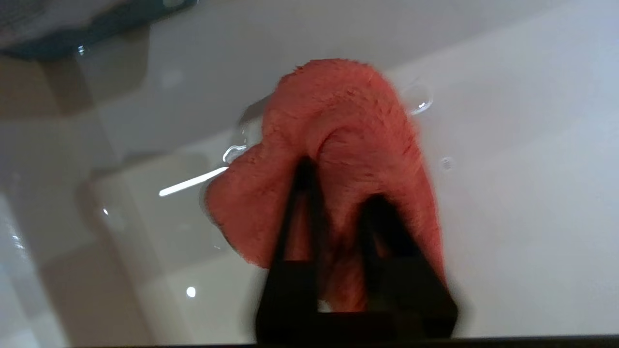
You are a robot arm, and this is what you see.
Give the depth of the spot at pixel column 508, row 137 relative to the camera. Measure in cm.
It's 19.8 centimetres away.

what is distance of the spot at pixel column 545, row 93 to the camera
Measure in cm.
Close to 19.5 centimetres.

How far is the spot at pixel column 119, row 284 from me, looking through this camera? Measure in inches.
The spot at pixel column 119, row 284 sits about 8.0 inches away.

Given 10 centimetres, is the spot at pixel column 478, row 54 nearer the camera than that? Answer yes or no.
No

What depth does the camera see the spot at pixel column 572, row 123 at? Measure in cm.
The depth is 19.6 centimetres.

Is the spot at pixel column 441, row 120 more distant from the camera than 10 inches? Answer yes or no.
No

